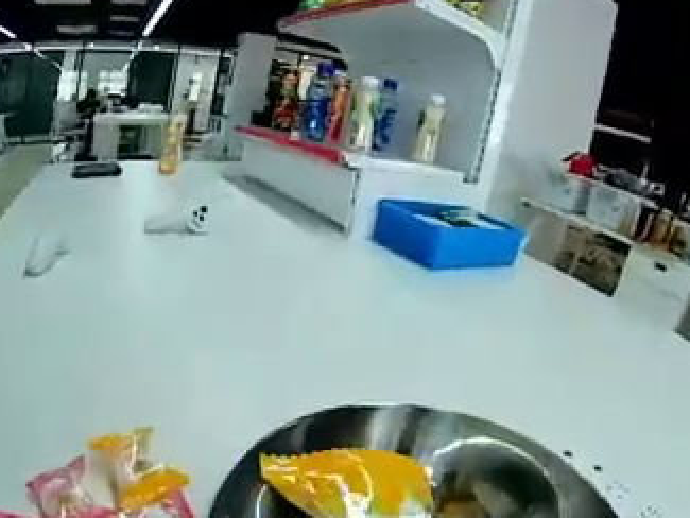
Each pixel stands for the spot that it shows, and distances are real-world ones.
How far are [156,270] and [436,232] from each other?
477 millimetres

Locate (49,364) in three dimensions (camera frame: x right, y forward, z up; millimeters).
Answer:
(-289, 357, -90)

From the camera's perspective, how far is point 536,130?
8.818 feet

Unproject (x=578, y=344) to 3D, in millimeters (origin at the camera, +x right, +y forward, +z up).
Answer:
(347, 595, -122)

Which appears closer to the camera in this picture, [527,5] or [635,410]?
[635,410]

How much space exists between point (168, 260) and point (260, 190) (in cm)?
64.4

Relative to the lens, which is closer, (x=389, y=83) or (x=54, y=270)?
(x=54, y=270)

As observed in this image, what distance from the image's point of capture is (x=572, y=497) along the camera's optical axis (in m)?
0.186

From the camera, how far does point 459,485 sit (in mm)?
214

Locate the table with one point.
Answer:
(323, 315)

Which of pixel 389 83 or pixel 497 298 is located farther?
pixel 389 83

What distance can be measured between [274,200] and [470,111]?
0.546 m

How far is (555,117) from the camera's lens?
2.741 m

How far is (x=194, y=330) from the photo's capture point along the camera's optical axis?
1.546ft

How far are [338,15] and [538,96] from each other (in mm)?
2062

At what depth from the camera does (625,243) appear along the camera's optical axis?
6.623 feet

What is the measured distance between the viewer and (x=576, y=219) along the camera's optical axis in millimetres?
2246

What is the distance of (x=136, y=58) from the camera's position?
239.78 inches
